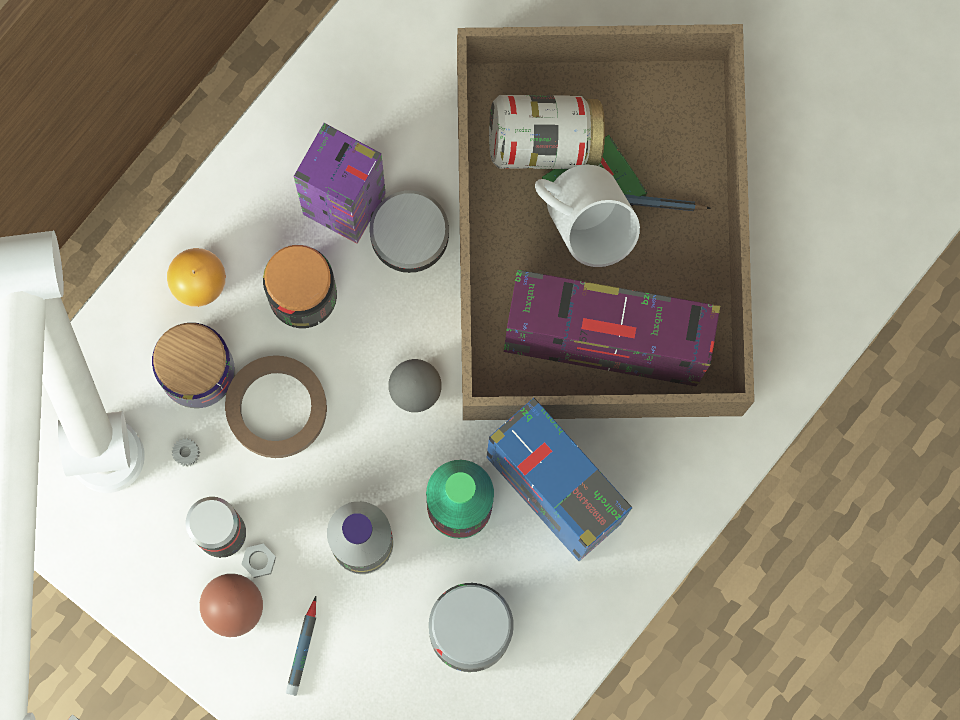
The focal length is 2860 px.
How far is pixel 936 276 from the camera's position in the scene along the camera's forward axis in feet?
12.175

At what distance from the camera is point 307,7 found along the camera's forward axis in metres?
3.753

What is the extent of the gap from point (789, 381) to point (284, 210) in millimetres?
575

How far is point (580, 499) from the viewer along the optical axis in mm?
2859

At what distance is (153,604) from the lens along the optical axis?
3032mm

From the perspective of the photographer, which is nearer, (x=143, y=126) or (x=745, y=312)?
(x=745, y=312)

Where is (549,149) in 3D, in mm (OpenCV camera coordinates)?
(73, -221, 3002)

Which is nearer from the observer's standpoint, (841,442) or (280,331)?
(280,331)

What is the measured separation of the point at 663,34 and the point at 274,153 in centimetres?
44.3

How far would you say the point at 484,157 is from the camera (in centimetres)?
310.3

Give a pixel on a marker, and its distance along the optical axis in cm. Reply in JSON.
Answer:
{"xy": [302, 650], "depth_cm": 301.5}

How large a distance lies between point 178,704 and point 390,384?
775 millimetres

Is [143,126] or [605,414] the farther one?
[143,126]

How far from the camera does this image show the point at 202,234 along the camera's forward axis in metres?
3.090

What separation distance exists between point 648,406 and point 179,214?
0.553 meters

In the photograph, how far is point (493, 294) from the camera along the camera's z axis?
3081 millimetres

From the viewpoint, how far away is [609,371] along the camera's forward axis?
3.071 meters

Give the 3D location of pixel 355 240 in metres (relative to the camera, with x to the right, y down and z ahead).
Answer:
(-0.134, -0.128, 3.074)

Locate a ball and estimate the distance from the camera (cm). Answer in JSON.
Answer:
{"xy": [231, 605], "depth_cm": 296.7}
